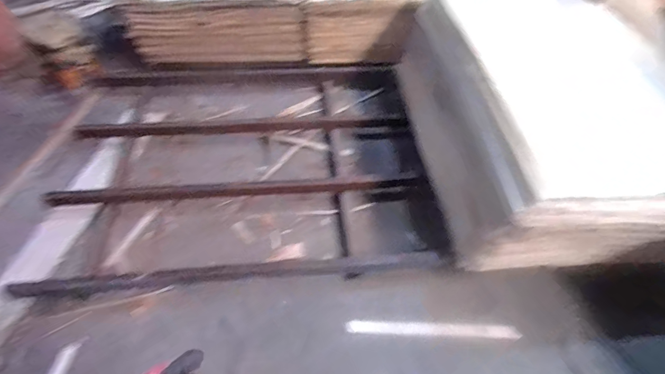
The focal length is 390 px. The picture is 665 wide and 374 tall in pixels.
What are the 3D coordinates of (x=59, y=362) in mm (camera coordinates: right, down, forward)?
(-868, 558, 1239)

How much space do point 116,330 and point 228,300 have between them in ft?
1.223

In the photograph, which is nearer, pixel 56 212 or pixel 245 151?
pixel 56 212

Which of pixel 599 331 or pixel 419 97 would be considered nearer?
pixel 599 331

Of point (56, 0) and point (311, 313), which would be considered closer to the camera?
point (311, 313)

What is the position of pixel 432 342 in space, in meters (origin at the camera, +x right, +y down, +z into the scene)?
(0.343, 0.532, 1.351)

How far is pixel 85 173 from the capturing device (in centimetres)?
163.4

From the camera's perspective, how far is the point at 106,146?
169.9 cm

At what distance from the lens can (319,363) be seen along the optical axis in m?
1.291

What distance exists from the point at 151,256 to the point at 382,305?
87.6cm

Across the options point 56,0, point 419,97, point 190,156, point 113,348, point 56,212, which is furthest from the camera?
point 56,0

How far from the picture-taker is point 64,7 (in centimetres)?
224.2

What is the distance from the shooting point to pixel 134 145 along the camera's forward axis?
172.5cm

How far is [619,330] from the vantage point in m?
1.476

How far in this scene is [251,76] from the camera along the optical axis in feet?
6.901

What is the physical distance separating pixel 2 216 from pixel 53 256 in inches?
10.56

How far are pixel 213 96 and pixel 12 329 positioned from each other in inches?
51.13

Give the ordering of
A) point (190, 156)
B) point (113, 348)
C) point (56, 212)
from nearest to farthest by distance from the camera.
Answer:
point (113, 348), point (56, 212), point (190, 156)

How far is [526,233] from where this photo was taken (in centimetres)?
121.8

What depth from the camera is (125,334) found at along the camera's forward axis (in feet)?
4.280

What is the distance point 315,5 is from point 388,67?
0.493 metres

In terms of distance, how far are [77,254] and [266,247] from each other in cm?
68.7

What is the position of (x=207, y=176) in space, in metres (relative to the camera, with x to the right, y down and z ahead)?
(-0.549, -0.046, 1.699)
